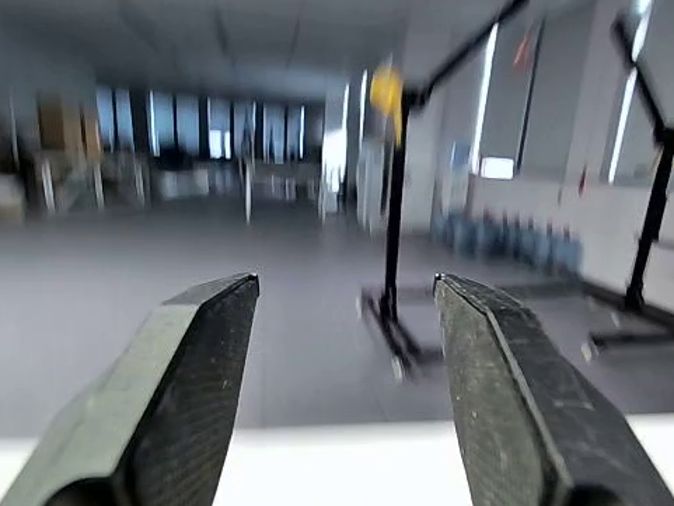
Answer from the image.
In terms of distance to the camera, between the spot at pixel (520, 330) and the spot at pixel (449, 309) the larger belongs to the spot at pixel (449, 309).
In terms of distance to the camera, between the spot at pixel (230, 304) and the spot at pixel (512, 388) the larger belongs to the spot at pixel (230, 304).
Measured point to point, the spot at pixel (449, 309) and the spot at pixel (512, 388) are 30 mm apart.
